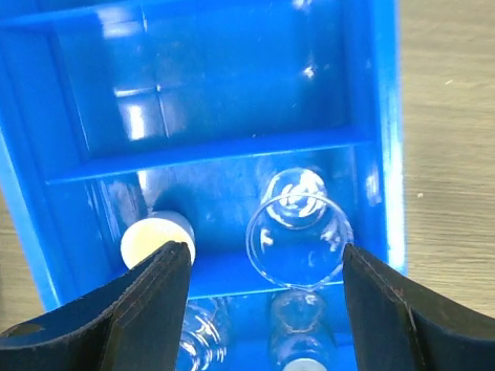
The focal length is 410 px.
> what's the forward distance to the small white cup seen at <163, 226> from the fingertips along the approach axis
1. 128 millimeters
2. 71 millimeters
2
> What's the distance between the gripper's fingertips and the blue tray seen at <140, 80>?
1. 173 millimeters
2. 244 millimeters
1
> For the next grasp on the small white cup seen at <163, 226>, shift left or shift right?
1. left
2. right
1
